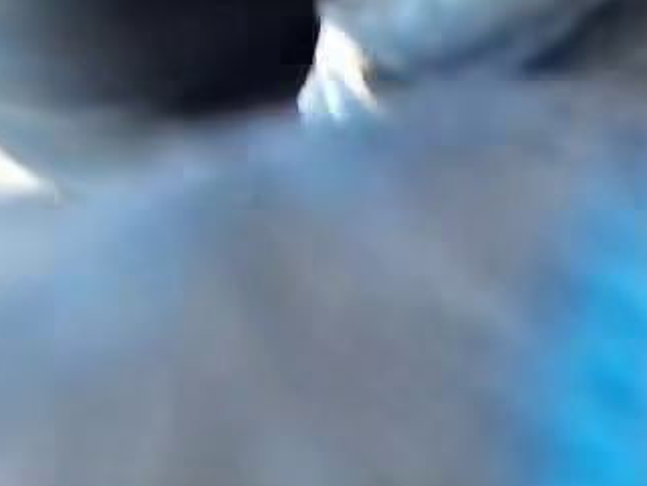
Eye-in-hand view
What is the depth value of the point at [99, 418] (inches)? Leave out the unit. 2.0
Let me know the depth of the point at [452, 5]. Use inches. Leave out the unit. 2.8
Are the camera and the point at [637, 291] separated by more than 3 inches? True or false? false
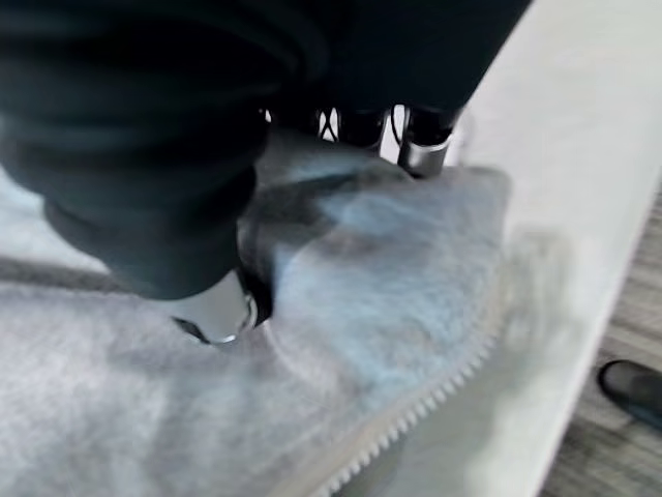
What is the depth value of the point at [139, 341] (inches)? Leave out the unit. 5.4
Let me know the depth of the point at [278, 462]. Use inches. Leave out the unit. 4.4
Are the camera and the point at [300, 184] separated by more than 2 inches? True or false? true
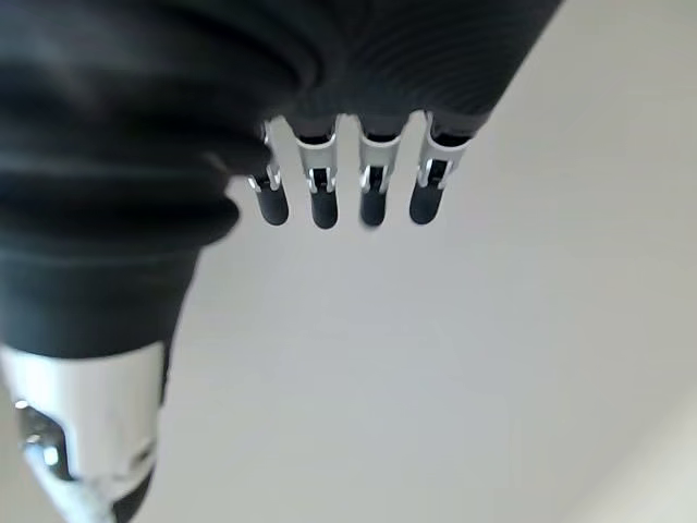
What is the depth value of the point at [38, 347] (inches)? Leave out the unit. 2.5
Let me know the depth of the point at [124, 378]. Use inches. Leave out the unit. 2.9
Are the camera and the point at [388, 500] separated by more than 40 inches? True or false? false
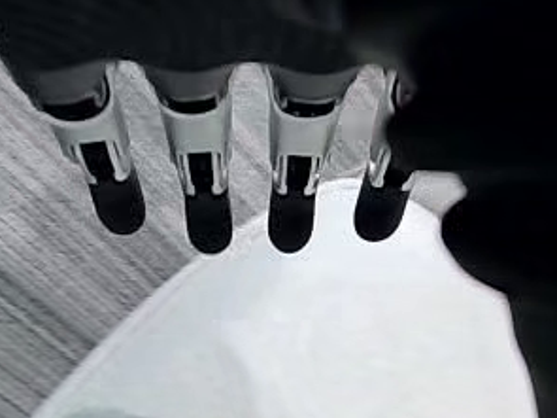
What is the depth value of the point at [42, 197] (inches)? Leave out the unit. 22.0
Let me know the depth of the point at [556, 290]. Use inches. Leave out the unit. 2.4
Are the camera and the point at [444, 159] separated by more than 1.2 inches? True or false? true
